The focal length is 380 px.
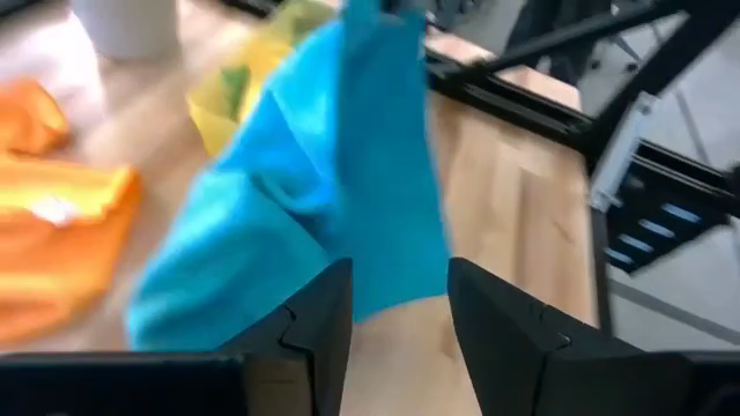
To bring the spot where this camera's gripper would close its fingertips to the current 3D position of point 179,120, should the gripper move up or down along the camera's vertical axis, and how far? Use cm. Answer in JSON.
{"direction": "up", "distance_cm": 11.8}

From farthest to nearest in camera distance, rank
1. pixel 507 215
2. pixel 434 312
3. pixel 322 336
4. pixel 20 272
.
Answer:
pixel 507 215
pixel 434 312
pixel 20 272
pixel 322 336

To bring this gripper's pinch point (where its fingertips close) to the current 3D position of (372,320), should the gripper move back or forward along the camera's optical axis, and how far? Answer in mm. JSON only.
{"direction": "forward", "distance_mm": 217}

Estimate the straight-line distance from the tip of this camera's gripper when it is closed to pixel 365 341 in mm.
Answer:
224

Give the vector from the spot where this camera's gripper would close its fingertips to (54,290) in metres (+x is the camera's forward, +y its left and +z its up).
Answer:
(0.151, 0.233, -0.037)

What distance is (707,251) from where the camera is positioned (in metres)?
1.75

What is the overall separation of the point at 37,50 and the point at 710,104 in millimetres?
3764

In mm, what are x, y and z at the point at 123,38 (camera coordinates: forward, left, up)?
(415, 279, 193)

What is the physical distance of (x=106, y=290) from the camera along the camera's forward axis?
11.34 inches

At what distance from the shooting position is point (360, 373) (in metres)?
0.30

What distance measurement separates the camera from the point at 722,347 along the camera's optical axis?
1425 millimetres

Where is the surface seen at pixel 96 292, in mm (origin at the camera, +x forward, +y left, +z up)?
(280, 208, -62)

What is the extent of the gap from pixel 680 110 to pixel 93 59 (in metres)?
3.32

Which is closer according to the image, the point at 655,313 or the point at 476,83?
the point at 476,83

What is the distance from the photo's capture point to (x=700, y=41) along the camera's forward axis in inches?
15.99

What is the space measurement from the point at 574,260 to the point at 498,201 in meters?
0.11

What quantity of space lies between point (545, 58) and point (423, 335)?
38.3 centimetres

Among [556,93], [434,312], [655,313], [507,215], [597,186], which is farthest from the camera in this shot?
[655,313]

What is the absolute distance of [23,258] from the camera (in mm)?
264

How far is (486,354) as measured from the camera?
3.17 inches

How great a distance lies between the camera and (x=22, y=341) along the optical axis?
0.25 metres

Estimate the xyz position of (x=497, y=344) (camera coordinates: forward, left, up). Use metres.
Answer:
(0.075, -0.025, -0.027)

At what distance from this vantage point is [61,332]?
0.27m

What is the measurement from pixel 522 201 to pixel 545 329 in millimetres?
427

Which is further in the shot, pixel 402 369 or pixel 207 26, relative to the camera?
pixel 207 26

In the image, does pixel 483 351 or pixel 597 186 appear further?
pixel 597 186

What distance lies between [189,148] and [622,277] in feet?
5.55
